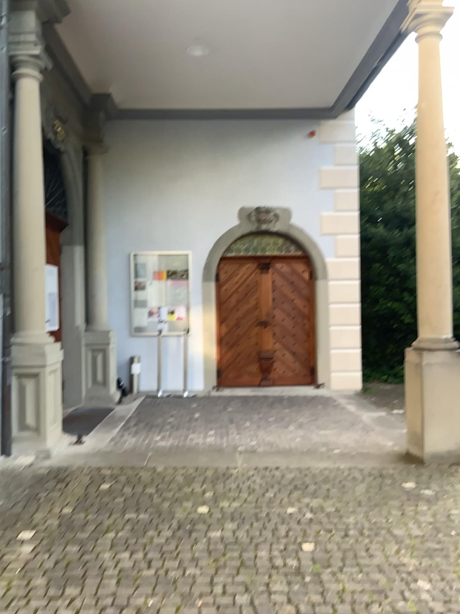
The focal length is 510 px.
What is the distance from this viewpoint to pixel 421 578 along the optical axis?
268 cm

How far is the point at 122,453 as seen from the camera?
15.8 ft

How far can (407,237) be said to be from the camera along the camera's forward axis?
4684mm

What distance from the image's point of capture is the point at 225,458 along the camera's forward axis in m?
4.78

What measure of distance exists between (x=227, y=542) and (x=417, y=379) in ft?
6.74

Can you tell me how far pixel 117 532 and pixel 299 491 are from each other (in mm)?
1468

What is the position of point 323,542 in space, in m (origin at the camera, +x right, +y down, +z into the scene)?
(0.57, 1.45, 3.08)

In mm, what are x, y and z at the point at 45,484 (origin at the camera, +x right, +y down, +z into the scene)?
(-1434, 1438, 4004)

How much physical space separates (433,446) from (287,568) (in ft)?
6.68

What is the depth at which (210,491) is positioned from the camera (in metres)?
3.93

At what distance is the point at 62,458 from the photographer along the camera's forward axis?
179 inches

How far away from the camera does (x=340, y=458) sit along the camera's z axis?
4.78 m

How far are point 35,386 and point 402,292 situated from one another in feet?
11.3

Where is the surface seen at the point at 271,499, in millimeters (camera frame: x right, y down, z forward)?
(310, 1471, 3799)

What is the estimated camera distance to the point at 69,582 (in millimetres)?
2568

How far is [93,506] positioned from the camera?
3.60m
